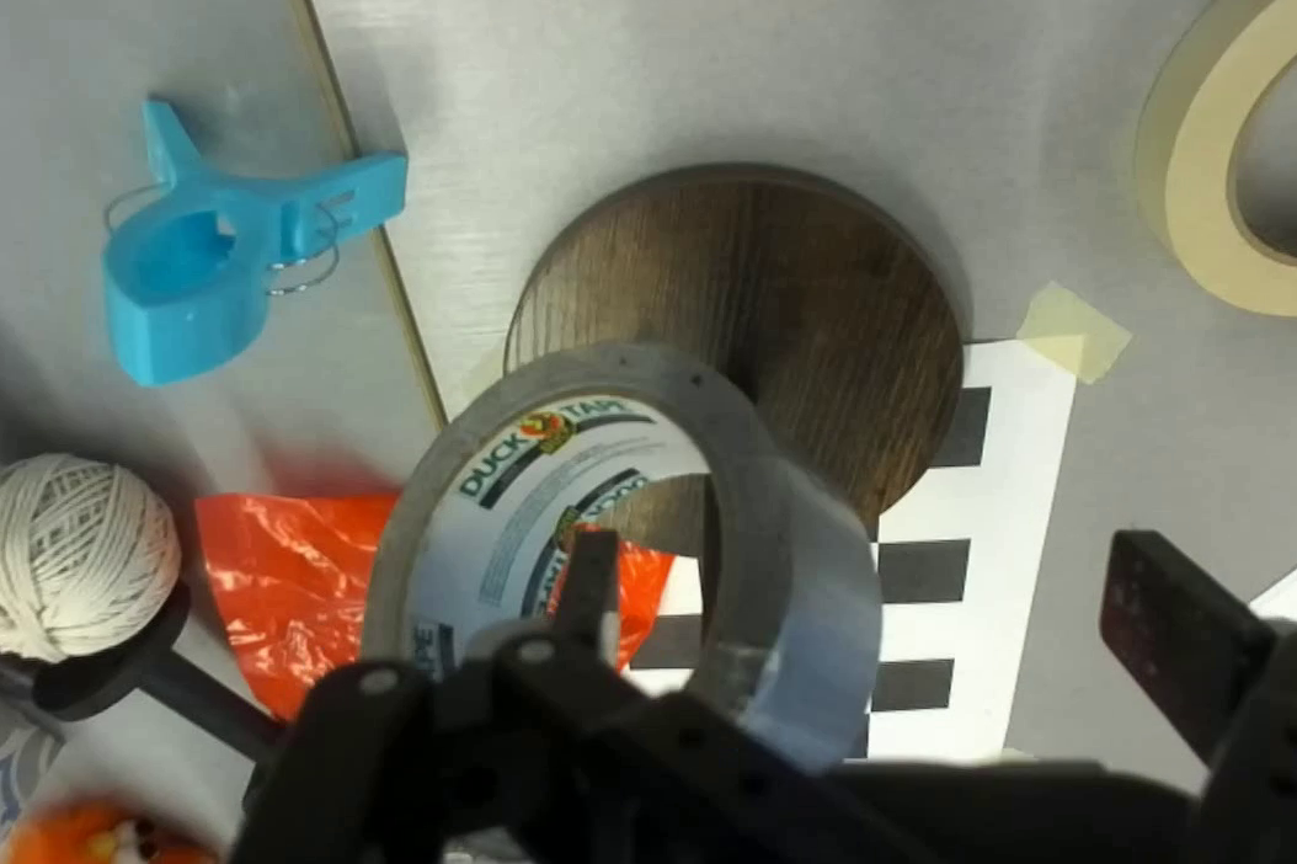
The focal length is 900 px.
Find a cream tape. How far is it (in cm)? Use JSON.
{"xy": [1076, 336], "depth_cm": 33.5}
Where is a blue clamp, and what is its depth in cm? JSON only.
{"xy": [201, 248], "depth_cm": 24.0}
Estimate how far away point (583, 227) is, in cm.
30.2
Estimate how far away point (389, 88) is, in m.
0.29
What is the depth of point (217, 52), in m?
0.28
